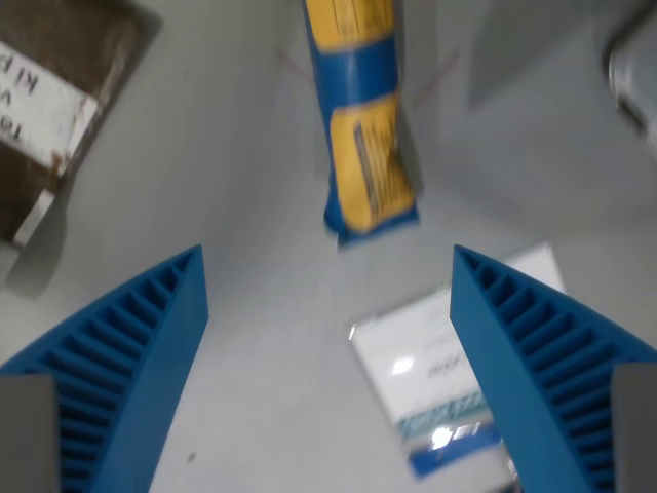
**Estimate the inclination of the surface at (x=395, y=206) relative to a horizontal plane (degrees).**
32

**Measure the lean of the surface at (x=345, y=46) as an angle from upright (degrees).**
73

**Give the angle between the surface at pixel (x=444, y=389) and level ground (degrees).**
1

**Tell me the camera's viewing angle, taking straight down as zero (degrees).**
22

